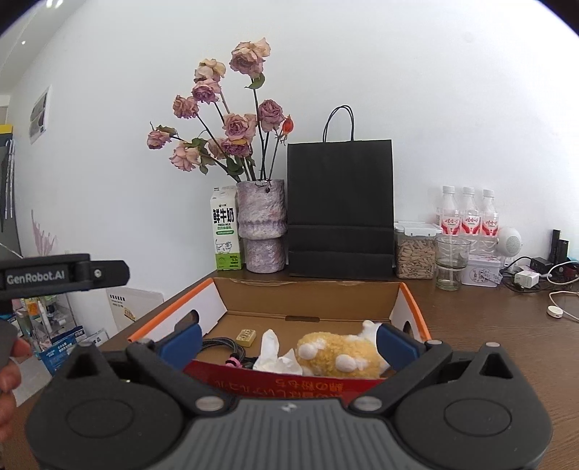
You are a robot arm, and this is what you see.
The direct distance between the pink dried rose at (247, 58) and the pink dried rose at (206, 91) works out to 12.7 cm.
